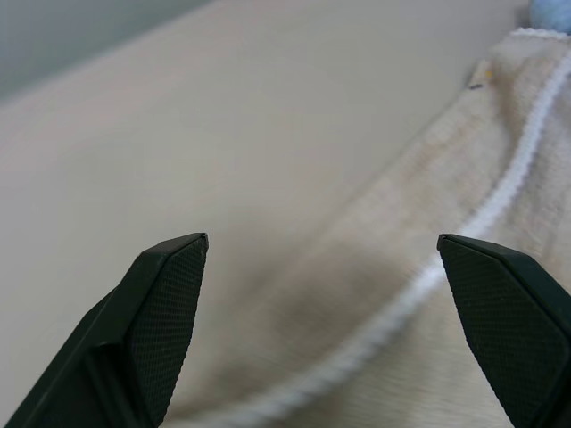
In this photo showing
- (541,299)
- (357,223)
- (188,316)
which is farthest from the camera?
(357,223)

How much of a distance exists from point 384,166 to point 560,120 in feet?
0.382

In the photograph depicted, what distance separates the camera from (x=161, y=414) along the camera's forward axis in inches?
2.77

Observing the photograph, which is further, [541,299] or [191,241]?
[191,241]

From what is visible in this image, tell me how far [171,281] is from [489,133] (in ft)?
0.800

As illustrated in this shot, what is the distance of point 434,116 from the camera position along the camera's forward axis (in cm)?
26.7

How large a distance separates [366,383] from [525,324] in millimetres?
86

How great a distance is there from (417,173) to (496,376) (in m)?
0.165

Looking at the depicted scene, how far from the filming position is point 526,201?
19.5cm

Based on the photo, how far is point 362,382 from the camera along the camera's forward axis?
13.9 cm

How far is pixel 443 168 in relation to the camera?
8.89 inches

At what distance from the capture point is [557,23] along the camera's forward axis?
29.9 cm

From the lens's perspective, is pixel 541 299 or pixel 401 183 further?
pixel 401 183

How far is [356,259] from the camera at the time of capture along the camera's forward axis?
0.590ft

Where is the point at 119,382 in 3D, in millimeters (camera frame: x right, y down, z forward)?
(-29, 29, 61)

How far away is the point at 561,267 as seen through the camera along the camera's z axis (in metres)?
0.162

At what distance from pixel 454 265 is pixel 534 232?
0.376 feet

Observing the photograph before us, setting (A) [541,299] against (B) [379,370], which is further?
(B) [379,370]

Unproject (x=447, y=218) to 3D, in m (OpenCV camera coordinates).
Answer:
(0.091, 0.001, 0.197)

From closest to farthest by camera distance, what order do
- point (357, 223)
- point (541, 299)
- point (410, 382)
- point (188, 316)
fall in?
point (541, 299), point (188, 316), point (410, 382), point (357, 223)

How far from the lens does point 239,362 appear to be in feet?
0.492

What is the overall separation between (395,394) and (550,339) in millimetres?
88

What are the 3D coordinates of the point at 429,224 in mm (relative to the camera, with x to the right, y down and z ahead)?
(80, 5, 195)
